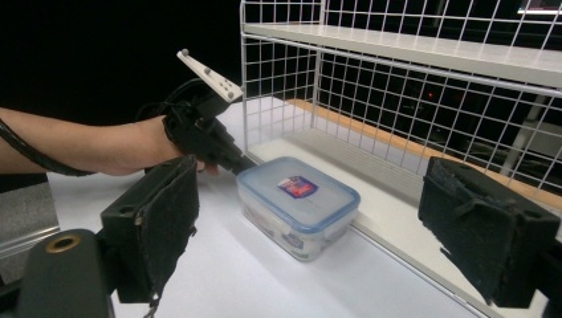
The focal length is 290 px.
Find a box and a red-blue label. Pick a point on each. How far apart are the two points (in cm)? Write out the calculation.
Box: at (301, 204), depth: about 28.8 cm
Red-blue label: at (297, 187), depth: about 31.5 cm
Offset across the image: about 1.5 cm
Depth offset = 31.5 - 28.8 = 2.7 cm
Straight-line distance = sqrt(offset across the image^2 + depth offset^2) = sqrt(1.5^2 + 2.7^2) = 3.1 cm
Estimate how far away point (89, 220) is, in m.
0.328
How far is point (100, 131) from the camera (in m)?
0.328
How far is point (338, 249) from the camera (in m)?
0.306
